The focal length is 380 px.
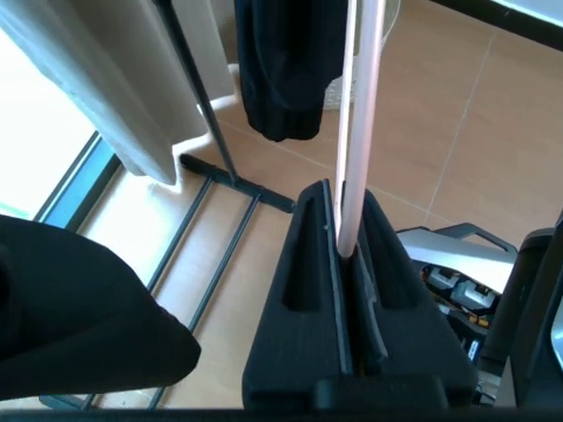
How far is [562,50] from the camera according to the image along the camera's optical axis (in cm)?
135.6

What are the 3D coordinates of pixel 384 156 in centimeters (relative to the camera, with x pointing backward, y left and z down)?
(-127.0, -34.8, -18.4)

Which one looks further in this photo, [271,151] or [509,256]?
[271,151]

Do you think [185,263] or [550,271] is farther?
[185,263]

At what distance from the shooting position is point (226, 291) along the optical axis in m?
1.15

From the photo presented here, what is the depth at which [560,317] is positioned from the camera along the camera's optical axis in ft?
0.93

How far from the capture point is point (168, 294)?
3.778ft

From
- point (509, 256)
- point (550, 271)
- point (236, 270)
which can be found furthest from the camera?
point (236, 270)

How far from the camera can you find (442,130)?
129.3 cm

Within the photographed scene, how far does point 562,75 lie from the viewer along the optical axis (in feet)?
4.40

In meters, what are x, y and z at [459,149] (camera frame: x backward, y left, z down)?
(-1.272, -0.611, -0.212)

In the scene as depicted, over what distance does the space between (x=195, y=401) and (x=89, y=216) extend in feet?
2.10

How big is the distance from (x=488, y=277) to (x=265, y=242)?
627 mm

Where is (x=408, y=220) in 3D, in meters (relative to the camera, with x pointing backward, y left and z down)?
(-1.206, -0.411, 0.031)

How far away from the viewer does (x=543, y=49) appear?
1.37m

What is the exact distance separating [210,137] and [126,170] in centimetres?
29.0

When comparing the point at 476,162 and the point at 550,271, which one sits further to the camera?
the point at 476,162

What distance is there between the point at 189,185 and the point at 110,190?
0.801 ft

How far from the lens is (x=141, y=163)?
1133 mm

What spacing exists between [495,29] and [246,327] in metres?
1.41

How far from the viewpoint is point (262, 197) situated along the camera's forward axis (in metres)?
1.22

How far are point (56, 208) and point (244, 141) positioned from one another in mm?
599

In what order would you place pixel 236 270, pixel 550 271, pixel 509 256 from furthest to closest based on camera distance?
pixel 236 270 → pixel 509 256 → pixel 550 271
